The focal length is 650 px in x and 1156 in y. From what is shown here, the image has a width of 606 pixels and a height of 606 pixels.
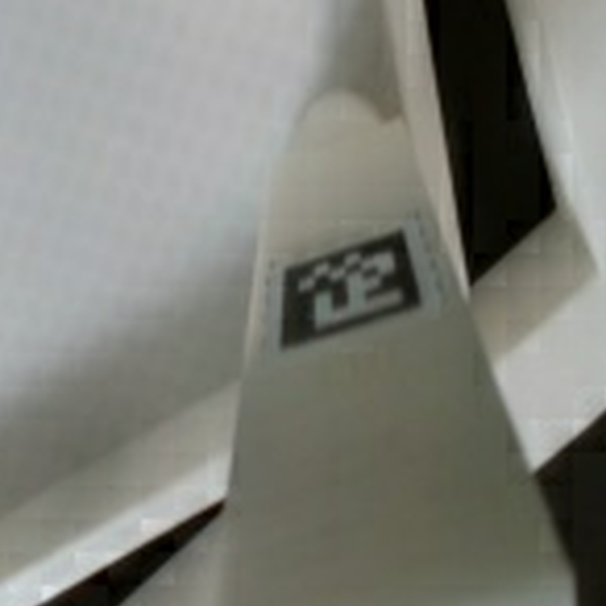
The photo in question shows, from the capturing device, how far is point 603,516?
0.655ft

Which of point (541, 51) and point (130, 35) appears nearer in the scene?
point (541, 51)

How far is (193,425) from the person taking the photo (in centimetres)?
18.4

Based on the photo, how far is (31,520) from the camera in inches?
7.51

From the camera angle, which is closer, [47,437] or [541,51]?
[541,51]

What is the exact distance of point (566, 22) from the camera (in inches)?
5.68

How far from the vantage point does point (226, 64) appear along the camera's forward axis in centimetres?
16.9

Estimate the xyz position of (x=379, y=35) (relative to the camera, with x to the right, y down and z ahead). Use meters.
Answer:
(0.019, -0.038, 0.167)

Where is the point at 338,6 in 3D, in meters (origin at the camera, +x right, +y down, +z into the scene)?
(0.009, -0.042, 0.166)

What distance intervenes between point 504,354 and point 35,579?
12.9 centimetres

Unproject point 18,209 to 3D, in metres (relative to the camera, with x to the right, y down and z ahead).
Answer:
(-0.076, -0.014, 0.177)

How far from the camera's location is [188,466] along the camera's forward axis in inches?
6.84

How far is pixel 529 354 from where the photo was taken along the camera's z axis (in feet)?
0.531

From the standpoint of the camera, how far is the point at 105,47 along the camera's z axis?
16.9cm

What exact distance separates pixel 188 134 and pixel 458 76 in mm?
71

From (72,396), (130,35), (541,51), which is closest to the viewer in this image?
(541,51)

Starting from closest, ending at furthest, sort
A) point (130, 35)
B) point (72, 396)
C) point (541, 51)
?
point (541, 51)
point (130, 35)
point (72, 396)

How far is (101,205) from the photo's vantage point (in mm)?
177

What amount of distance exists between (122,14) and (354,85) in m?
0.059

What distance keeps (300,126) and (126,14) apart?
0.152 feet

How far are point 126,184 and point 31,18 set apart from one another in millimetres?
32

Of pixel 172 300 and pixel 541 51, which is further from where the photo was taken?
pixel 172 300
